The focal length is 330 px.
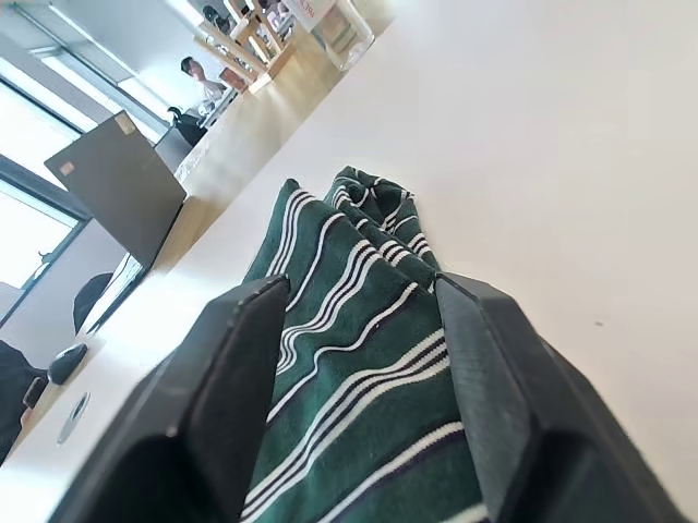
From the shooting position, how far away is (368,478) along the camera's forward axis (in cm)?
9.3

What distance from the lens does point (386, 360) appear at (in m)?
0.114

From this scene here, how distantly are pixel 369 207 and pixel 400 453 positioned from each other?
4.99 inches

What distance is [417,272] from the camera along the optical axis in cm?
13.1

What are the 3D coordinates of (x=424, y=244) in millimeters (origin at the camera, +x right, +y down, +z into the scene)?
(33, -14, 153)

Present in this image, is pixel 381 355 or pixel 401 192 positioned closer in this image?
pixel 381 355

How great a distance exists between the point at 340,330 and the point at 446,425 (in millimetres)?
60

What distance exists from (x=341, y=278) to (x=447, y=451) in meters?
0.082

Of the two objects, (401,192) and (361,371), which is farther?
(401,192)

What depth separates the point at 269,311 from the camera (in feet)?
0.278

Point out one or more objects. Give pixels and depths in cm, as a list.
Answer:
- striped T-shirt (350, 327): 13.2 cm

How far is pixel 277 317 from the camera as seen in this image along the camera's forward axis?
0.090 metres

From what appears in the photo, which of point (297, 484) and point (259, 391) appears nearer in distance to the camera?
point (259, 391)

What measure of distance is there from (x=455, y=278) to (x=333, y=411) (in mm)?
64

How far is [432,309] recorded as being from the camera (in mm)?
111

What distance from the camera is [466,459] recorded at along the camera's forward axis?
0.253 ft

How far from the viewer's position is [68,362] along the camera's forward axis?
23.68 inches

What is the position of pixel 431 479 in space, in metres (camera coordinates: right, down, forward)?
(0.019, 0.050, 0.081)
